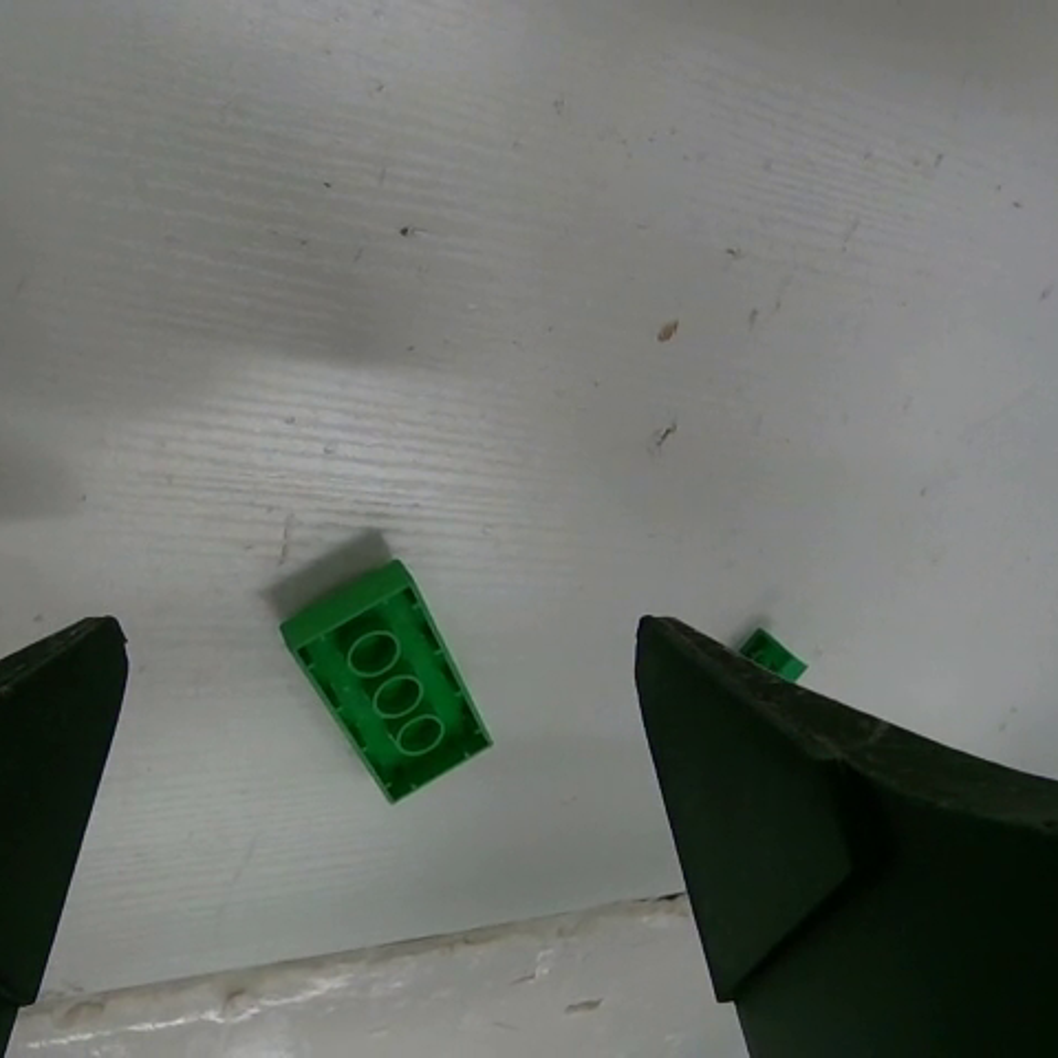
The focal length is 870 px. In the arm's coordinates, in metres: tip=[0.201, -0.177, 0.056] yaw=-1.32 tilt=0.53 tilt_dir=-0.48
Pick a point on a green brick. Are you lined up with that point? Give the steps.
Green brick: pixel (369, 649)
Where the gripper would land: (300, 519)
Error right in the image ~ 0.013 m
Error up in the image ~ -0.034 m
Image right, in the arm's axes = (cos(yaw), sin(yaw)) = (cos(-1.32), sin(-1.32)) = (0.248, -0.969)
Image up, in the arm's axes = (-sin(yaw), cos(yaw)) = (0.969, 0.248)
Move = error right * image right + error up * image up = 0.013 * (0.248, -0.969) + (-0.034) * (0.969, 0.248) = (-0.030, -0.021) m
Goal = tip + move = (0.201, -0.177) + (-0.030, -0.021) = (0.171, -0.198) m
Length of the move = sqrt((-0.030)**2 + (-0.021)**2) = 0.037 m
Lined up (within 0.02 m)? 0.037 >= 0.02, so no
